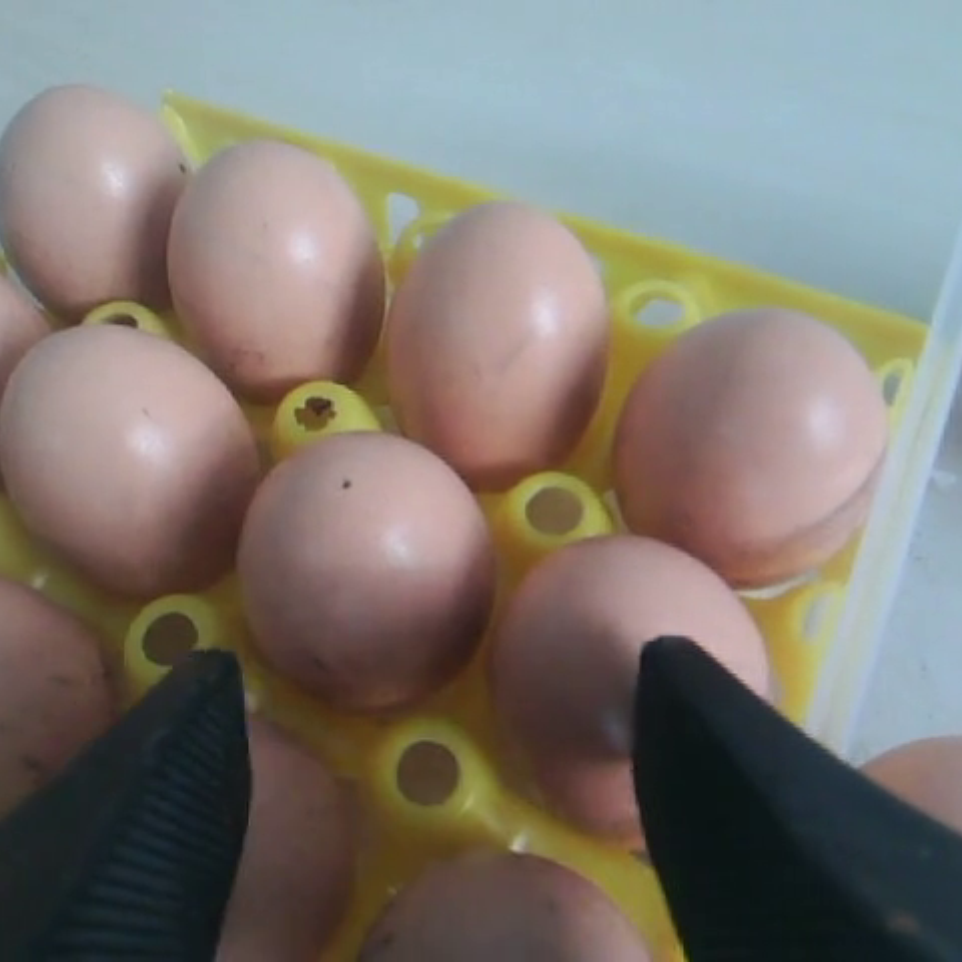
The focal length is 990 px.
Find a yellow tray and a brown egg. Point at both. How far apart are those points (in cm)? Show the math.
Yellow tray: at (676, 285), depth ≈ 18.8 cm
Brown egg: at (752, 429), depth ≈ 14.7 cm
Difference across the image ≈ 2.8 cm
Depth difference = 18.8 - 14.7 = 4.1 cm
Straight-line distance = √(difference across the image² + depth difference²) = √(2.8² + 4.1²) = 5.0 cm
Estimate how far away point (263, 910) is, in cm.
13.0
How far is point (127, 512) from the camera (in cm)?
15.7
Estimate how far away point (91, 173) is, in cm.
18.6
